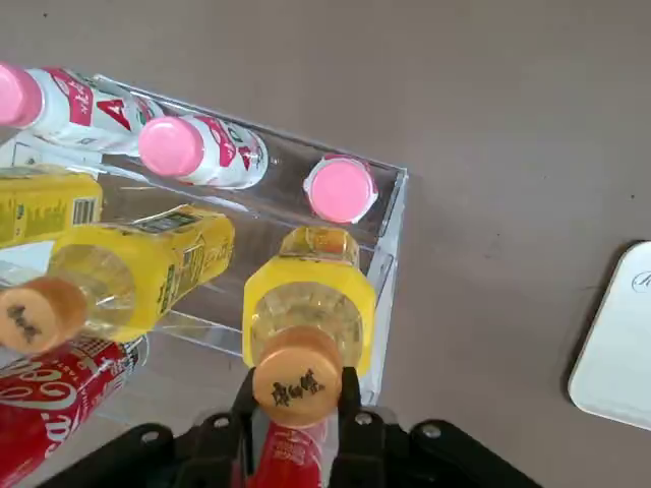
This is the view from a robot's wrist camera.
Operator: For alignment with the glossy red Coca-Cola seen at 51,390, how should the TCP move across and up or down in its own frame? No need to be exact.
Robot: It's 0.14 m to the left and 0.03 m down.
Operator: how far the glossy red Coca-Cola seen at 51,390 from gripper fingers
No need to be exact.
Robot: The gap is 0.14 m.
